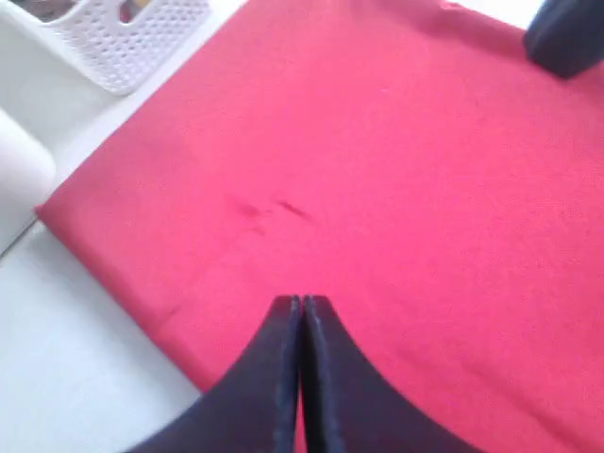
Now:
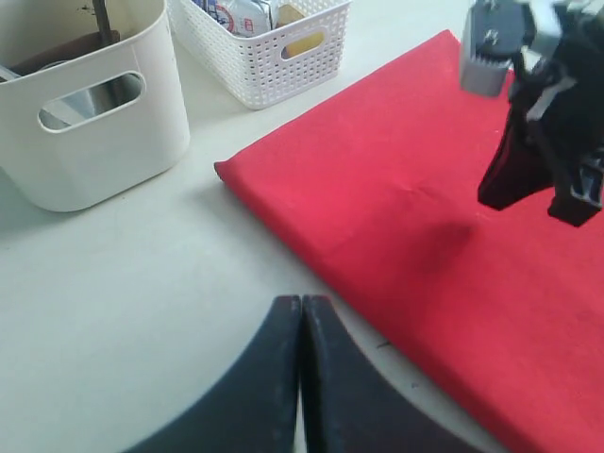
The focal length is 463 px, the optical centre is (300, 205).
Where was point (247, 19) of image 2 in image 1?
out of view
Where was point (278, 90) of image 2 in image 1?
[142, 61]
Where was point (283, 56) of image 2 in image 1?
[123, 20]
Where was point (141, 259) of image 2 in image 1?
[35, 344]
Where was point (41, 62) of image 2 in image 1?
out of view
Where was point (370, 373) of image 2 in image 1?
on the gripper
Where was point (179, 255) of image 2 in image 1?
[77, 325]
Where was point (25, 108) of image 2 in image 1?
out of view
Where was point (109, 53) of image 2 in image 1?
out of view
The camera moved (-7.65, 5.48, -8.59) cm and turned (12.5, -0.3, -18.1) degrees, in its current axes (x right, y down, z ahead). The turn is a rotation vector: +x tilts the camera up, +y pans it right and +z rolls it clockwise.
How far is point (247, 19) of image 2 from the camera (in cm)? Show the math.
In image 1: out of view, so can't triangulate
Depth by eye ≈ 51.4 cm
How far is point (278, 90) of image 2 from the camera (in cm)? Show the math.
In image 1: (142, 61)
Lens distortion: small
Without the rotation = (142, 61) rotated by (-12.5, 0.3, 18.1) degrees = (187, 126)
Parallax in x = 187 - 278 = -91 px
Pixels from centre = 187 - 300 = -113 px
Depth = (focal length × move right - pixels from centre × move ahead) / parallax = (463 × (-7.65) - (-113) × (-8.59)) / (-91) = (-3541.95 - 970.67) / (-91) = -4512.62 / (-91) = 49.6 cm
